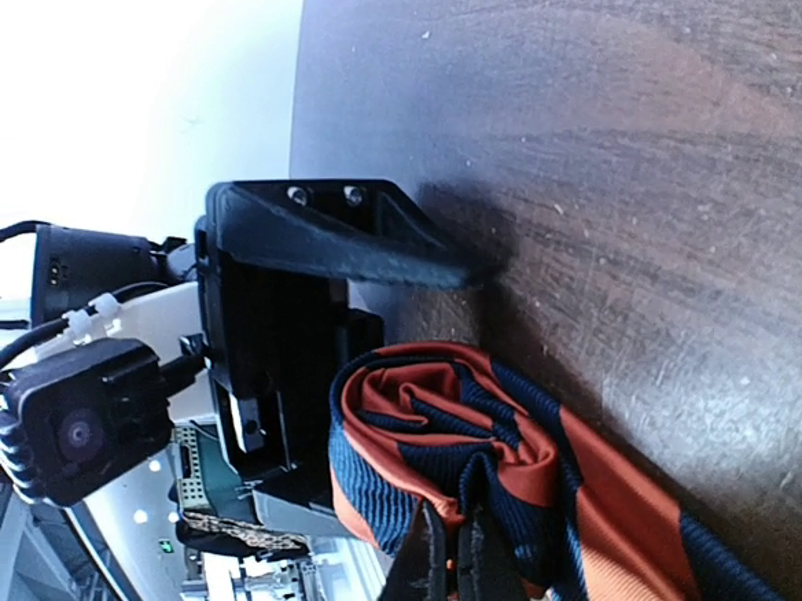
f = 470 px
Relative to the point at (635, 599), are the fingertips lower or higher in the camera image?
higher
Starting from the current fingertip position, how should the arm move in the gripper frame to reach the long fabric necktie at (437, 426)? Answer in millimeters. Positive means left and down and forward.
4, -17, 13
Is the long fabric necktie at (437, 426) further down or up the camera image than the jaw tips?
up
